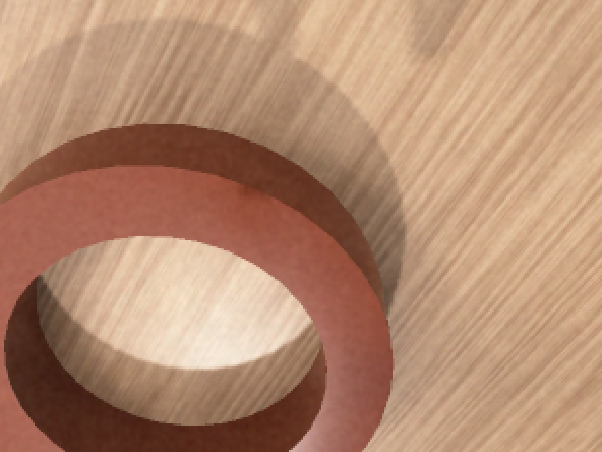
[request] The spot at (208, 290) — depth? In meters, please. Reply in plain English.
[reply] The spot at (208, 290) lies at roughly 0.191 meters from the camera.
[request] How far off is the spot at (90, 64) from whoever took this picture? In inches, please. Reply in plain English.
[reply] The spot at (90, 64) appears at a camera distance of 6.5 inches.
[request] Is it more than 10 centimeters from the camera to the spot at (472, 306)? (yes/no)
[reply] Yes.
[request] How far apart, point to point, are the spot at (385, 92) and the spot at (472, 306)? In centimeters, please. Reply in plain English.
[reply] The distance separating the spot at (385, 92) and the spot at (472, 306) is roughly 6.3 centimeters.
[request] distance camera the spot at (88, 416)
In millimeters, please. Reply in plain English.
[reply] Relative to the camera, the spot at (88, 416) sits at a depth of 200 millimeters.
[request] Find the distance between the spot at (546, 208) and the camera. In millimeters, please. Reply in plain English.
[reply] From where the picture was taken, the spot at (546, 208) is about 179 millimeters away.
